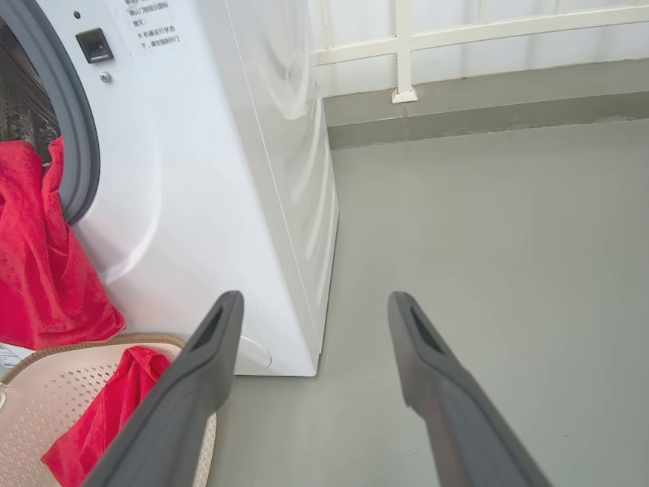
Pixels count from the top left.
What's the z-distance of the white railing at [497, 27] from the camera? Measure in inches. It's about 42.3 inches away.
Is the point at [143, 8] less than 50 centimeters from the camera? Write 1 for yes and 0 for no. 1
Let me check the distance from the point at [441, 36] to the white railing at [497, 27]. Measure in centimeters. It comes to 15.0 centimeters.
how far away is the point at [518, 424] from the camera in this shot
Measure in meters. Estimated at 0.448 meters.
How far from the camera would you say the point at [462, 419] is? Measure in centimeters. Close to 6.5 centimeters.
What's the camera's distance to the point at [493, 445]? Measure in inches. Looks like 2.4 inches.
